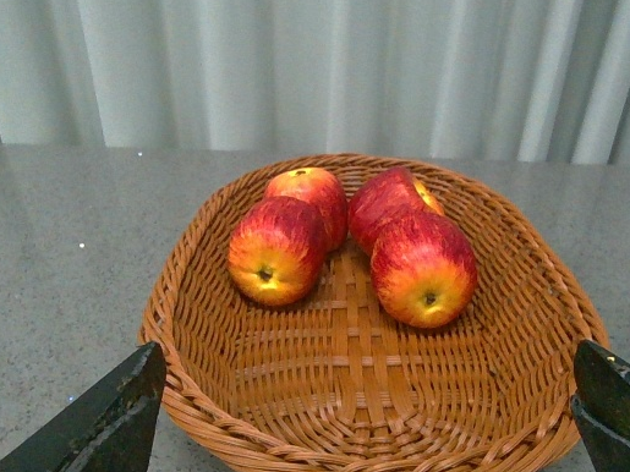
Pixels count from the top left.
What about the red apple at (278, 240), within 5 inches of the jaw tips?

no

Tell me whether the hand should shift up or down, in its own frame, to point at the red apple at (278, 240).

down

